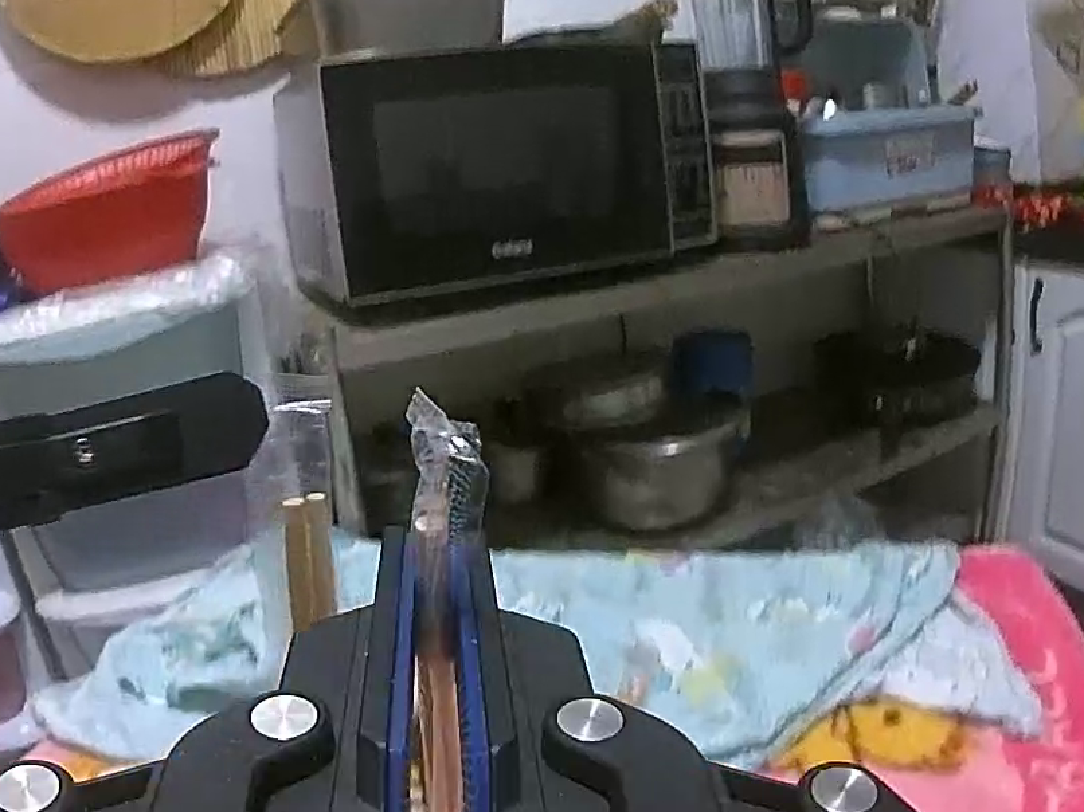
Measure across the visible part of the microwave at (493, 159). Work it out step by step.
Physical span ≈ 26.2 cm
Edges: (482, 48), (507, 287)
Span in pixels = sqrt((507 - 482)^2 + (287 - 48)^2) = 240 px
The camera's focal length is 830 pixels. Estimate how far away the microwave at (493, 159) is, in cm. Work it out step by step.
Depth = focal length * physical span / span in pixels = 830 * 26.2 / 240 = 90.6 cm
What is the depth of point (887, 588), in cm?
57.8
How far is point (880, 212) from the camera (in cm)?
113.1
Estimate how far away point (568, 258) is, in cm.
91.2
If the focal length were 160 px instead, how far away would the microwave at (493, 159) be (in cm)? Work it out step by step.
Depth = focal length * physical span / span in pixels = 160 * 26.2 / 240 = 17.5 cm
